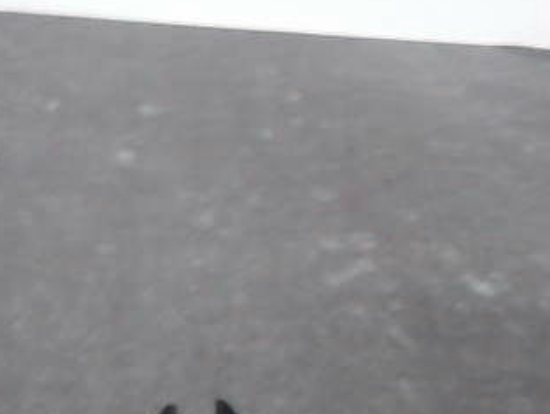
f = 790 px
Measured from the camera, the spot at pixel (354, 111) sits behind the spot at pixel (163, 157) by 111 mm.
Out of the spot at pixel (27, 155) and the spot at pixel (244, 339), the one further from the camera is the spot at pixel (27, 155).
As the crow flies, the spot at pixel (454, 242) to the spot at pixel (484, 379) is 114 mm.
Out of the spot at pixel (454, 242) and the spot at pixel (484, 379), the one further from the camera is the spot at pixel (454, 242).
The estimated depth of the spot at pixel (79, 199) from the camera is 427 mm.
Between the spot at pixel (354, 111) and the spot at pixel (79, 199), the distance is 246 mm.
